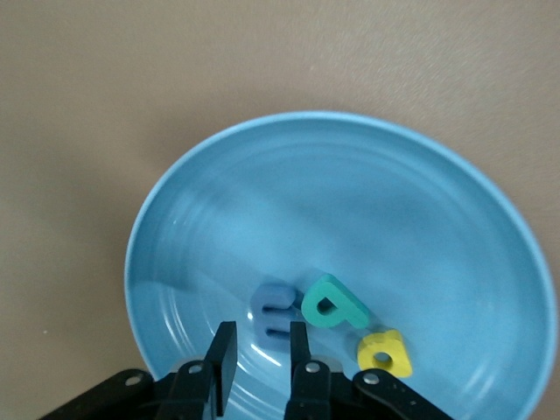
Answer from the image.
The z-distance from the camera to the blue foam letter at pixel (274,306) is 18.0 centimetres.
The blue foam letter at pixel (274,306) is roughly 2.6 centimetres across.
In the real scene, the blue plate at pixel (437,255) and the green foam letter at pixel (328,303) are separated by 5.8 centimetres, point to point.
